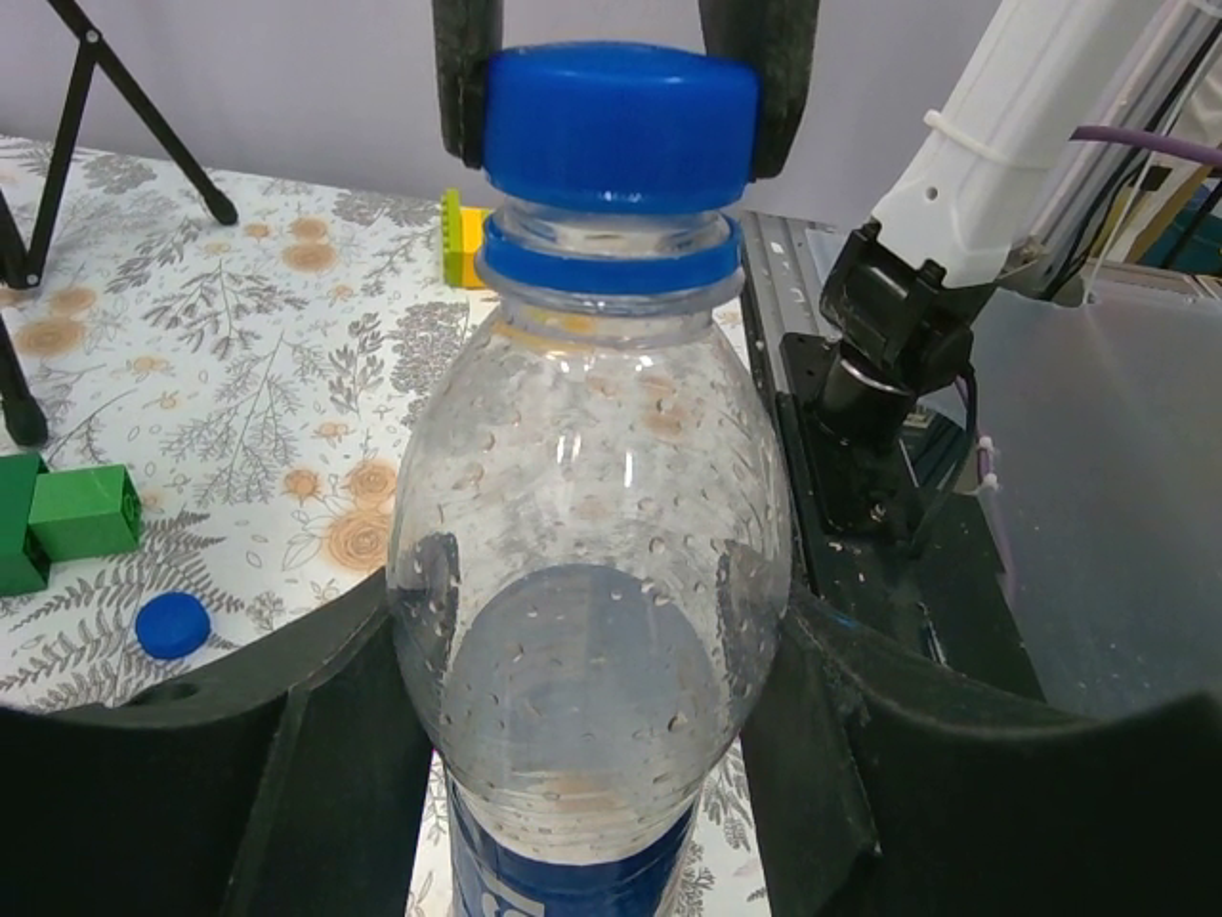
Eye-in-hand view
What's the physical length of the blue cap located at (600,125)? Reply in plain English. Roughly 2.8cm.
